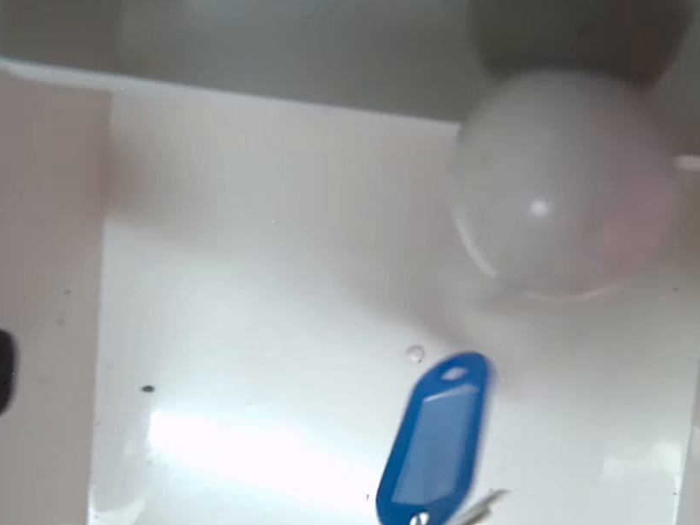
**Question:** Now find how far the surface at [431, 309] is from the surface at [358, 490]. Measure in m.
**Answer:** 0.05 m

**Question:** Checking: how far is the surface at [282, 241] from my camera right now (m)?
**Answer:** 0.16 m

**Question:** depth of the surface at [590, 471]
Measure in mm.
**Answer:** 173 mm

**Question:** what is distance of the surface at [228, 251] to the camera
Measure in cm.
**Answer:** 16 cm

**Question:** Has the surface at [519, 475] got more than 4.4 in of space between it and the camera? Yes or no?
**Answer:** yes

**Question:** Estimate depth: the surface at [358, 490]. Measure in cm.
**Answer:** 17 cm

